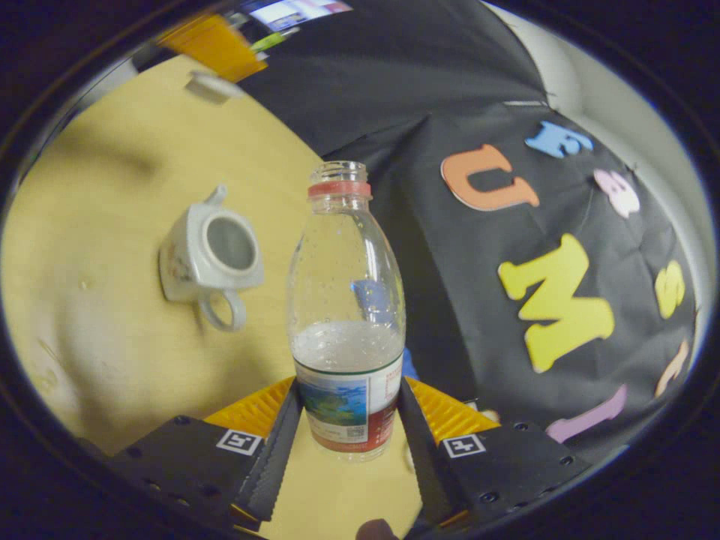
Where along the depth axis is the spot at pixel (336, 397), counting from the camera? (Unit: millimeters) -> About 98 mm from the camera.
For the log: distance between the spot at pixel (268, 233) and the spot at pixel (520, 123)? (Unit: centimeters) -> Roughly 131.3 cm in a straight line.
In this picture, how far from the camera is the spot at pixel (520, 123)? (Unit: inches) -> I'd say 30.8 in.
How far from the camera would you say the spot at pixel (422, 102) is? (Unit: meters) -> Around 0.788 m.
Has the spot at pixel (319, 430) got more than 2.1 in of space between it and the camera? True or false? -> True.
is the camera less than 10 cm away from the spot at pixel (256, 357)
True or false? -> False.
